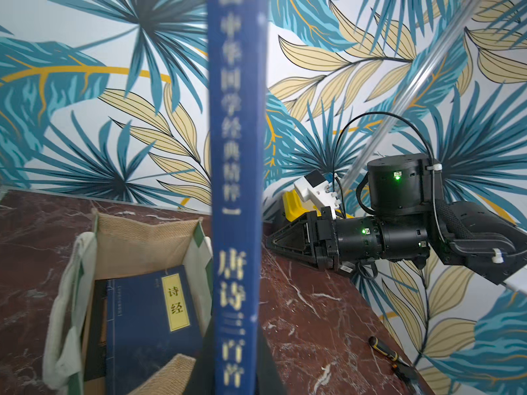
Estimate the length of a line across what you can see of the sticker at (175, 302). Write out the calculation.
Physical size: about 8.8 cm
Edges: (170, 275), (180, 328)
Apparent size = sqrt((180 - 170)^2 + (328 - 275)^2) = 54 px
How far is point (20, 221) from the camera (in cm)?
52.2
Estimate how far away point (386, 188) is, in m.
0.27
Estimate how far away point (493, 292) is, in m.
0.59
